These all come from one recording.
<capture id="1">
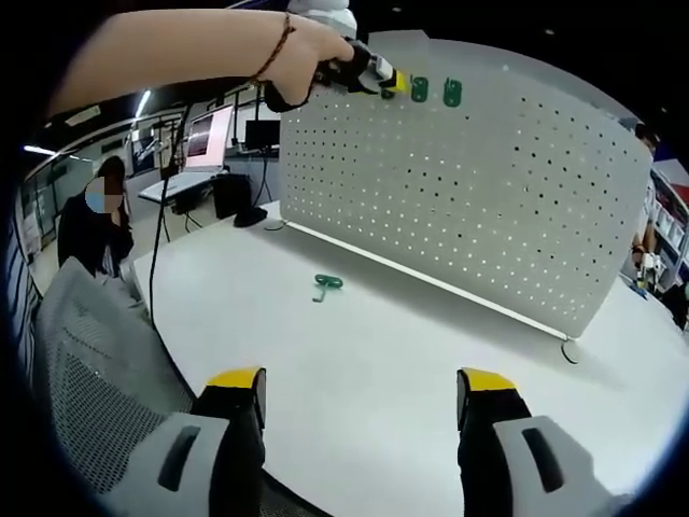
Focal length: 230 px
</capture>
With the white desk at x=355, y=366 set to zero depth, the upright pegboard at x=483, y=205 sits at 48 mm.
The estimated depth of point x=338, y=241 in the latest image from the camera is 484 mm.
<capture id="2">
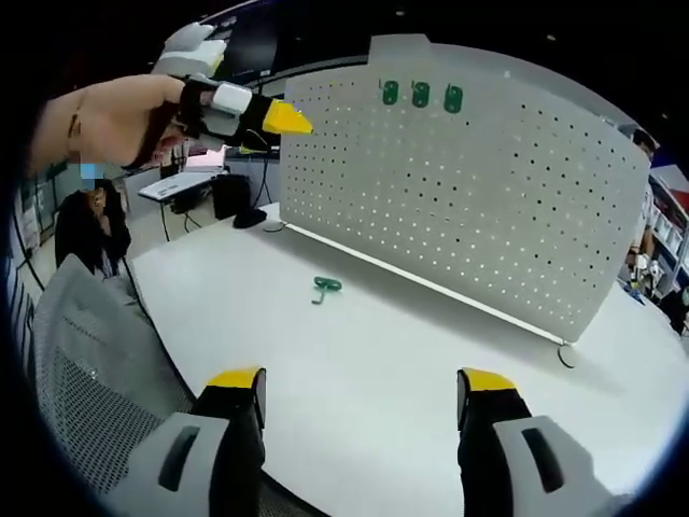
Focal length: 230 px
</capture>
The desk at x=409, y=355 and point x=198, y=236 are 539 mm apart.
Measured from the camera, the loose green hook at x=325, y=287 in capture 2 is 354 mm away.
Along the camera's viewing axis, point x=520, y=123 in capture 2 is 204 mm out.
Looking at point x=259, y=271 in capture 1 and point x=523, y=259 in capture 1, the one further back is point x=259, y=271 in capture 1.
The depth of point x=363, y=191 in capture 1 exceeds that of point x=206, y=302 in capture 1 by 100 mm.
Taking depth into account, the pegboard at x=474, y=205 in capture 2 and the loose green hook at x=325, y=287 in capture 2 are 259 mm apart.
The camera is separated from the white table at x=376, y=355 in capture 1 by 252 mm.
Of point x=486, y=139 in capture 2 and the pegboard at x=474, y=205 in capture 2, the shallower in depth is point x=486, y=139 in capture 2.
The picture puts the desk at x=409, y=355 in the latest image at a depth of 261 mm.
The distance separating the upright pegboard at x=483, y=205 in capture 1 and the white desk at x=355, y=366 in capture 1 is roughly 277 mm.
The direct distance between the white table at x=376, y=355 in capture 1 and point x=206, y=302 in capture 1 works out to 262 mm.
